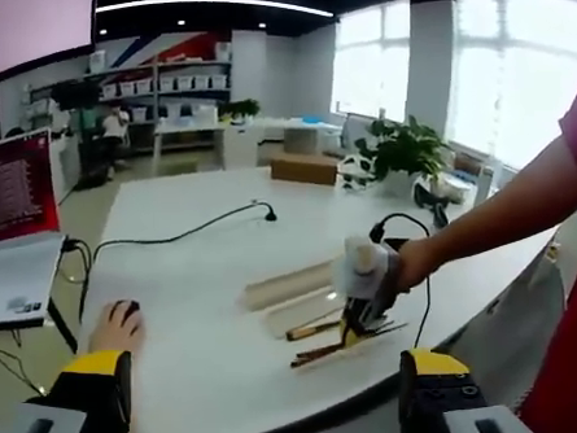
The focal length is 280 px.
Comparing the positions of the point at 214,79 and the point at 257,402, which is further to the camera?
the point at 214,79

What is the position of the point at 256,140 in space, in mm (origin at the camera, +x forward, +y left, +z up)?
(3193, 383, 909)

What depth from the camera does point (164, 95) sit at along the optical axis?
4789mm

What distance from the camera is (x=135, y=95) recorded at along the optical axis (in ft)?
14.944

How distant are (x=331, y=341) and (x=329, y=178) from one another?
86.4cm

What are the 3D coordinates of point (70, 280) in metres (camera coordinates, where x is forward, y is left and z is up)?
(1.616, 1.708, -0.485)

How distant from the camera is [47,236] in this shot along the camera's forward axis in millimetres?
428

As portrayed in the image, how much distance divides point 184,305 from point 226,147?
2847 mm

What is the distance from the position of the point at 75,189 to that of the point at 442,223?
4418mm

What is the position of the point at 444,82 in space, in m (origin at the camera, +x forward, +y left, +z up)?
(2.449, -1.746, 1.513)

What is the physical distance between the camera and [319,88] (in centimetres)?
505.2

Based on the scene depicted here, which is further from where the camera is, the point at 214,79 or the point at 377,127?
the point at 214,79

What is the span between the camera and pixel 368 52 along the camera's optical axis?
3.648 metres

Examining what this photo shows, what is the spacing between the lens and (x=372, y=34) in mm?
3476

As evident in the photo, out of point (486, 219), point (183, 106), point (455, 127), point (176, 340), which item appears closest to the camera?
point (486, 219)

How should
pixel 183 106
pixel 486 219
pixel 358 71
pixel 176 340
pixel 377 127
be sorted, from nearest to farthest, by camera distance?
pixel 486 219, pixel 176 340, pixel 377 127, pixel 358 71, pixel 183 106

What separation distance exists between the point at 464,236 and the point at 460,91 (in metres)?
2.945

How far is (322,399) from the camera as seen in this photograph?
1.107 feet

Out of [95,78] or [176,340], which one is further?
[95,78]

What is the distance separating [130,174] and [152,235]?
12.312 ft

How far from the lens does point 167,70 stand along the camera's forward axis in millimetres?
4717

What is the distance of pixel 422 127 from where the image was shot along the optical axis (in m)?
1.085

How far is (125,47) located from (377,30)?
16.383 ft
